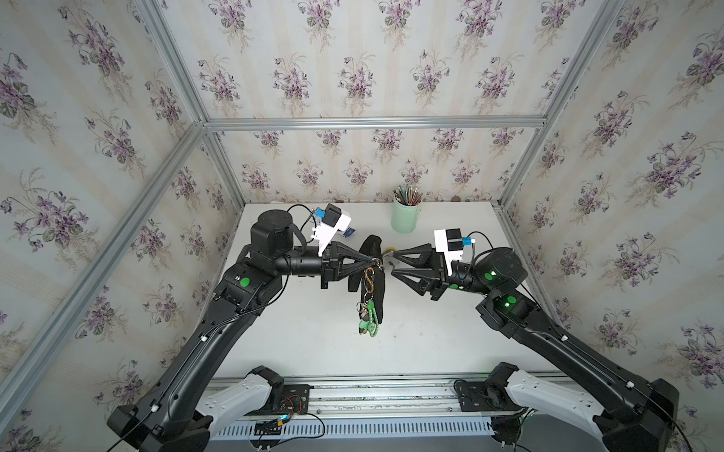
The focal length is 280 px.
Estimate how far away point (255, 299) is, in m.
0.440
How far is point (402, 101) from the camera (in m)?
0.941
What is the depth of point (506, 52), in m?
0.831
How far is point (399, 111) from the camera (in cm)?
97.3
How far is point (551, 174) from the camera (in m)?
0.991
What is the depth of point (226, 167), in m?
1.096
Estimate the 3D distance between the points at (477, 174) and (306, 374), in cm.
99.5
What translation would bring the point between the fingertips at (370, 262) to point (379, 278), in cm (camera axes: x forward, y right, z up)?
1.4, 1.9, -3.5
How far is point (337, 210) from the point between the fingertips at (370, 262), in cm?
13.2
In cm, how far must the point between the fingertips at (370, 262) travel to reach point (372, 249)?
17.1
